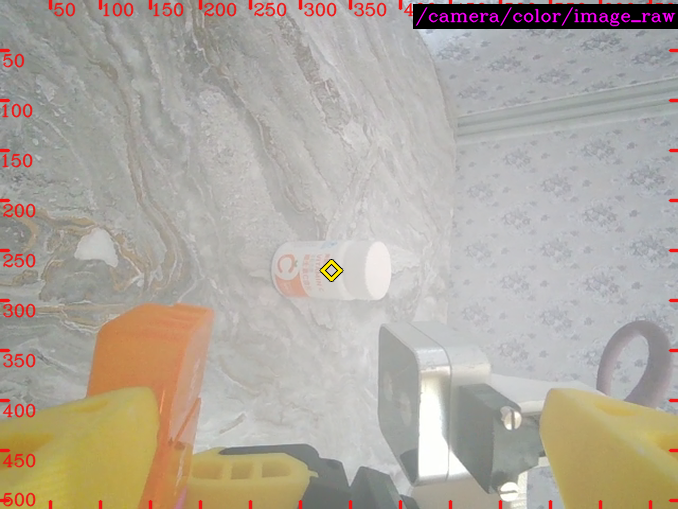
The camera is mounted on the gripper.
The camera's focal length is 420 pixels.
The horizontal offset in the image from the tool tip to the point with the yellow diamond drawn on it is 13 millimeters to the left.
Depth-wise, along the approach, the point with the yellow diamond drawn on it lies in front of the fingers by 186 millimeters.
